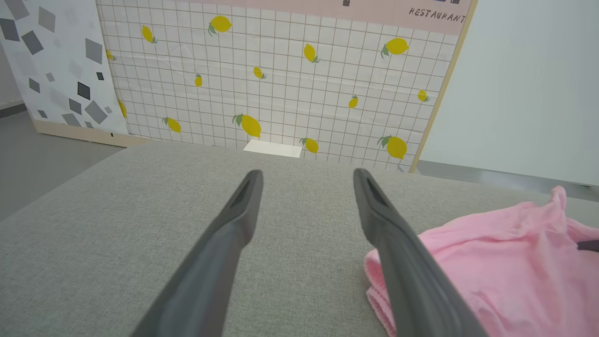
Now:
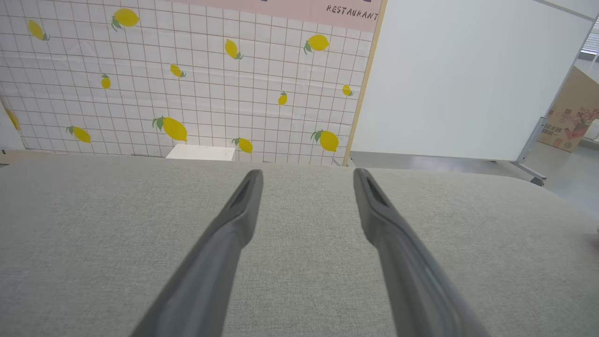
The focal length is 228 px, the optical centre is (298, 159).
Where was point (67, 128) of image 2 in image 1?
[163, 119]
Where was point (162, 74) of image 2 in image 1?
[245, 75]
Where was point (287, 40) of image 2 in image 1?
[365, 44]
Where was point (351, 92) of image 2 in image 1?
[427, 98]
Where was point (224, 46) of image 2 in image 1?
[303, 50]
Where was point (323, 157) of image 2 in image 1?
[388, 163]
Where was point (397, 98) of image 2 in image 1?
[477, 107]
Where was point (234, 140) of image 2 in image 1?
[301, 140]
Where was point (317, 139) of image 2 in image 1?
[384, 145]
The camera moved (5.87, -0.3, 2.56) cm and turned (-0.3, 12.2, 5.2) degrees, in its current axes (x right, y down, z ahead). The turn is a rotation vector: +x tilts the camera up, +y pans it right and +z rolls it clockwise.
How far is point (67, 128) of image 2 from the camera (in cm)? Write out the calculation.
In image 1: (163, 119)
Lens distortion: too large to triangulate
Depth by eye ≈ 80.0 cm
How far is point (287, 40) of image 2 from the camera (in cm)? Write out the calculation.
In image 1: (365, 44)
Lens distortion: small
With the camera's turn undone = (365, 44) rotated by (0.3, -12.2, -5.2) degrees = (305, 43)
Disparity in x = 305 − 287 = 18 px
Pixels from centre = 305 − 298 = 7 px
Depth = (focal length × move right − pixels from centre × move ahead) ÷ disparity = (228 × 5.87 − 7 × 2.56) ÷ 18 = (1338.36 − 17.92) ÷ 18 = 1320.44 ÷ 18 = 73.4 cm
